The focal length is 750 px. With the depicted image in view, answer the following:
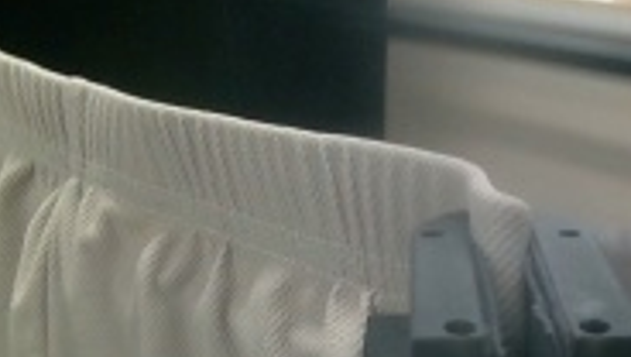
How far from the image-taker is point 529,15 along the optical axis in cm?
149.5

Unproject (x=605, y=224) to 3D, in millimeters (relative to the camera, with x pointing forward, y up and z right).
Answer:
(1563, -100, 636)

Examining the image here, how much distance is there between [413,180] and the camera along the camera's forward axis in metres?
0.107

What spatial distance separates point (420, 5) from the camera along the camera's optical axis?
1655mm

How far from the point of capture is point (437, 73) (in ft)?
5.648

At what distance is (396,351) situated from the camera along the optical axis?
0.079 metres

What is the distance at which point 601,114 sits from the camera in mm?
1484

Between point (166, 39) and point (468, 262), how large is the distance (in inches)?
37.39

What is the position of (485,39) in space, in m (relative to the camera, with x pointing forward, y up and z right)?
(1.473, 0.276, 0.340)

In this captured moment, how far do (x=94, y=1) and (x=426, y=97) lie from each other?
0.973 metres

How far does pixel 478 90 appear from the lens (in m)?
1.666

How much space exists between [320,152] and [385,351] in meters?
0.047

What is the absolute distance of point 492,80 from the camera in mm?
1633

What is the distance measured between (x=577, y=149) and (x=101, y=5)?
1.018 m

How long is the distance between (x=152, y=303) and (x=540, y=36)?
1.377m

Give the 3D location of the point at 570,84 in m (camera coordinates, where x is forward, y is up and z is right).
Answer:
(1.507, 0.197, 0.532)

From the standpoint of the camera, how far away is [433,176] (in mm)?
106
